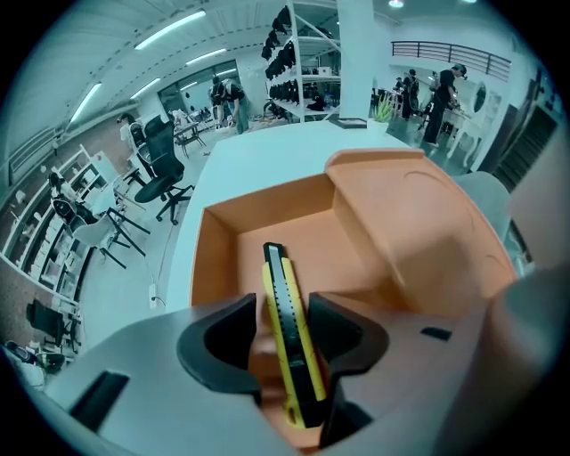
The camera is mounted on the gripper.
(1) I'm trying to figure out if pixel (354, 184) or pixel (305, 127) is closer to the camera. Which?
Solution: pixel (354, 184)
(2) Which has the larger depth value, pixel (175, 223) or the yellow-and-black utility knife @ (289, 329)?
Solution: pixel (175, 223)
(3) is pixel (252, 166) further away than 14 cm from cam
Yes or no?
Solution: yes
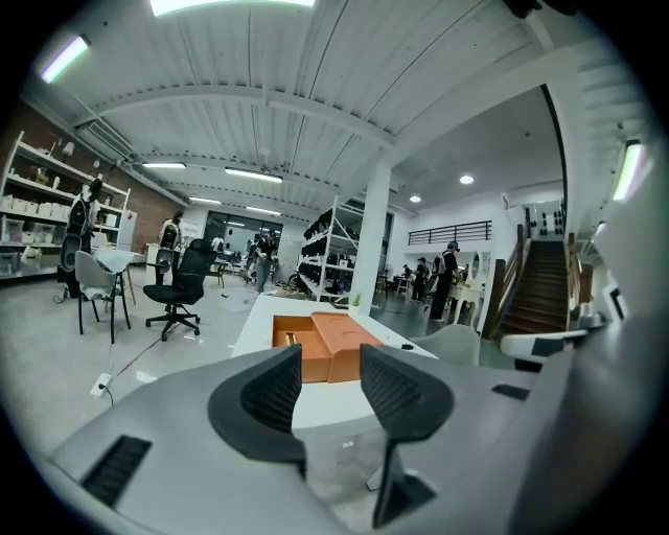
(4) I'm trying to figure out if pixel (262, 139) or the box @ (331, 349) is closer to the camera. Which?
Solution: the box @ (331, 349)
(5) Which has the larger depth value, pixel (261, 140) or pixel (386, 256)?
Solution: pixel (386, 256)
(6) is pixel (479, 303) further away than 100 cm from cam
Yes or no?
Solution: yes
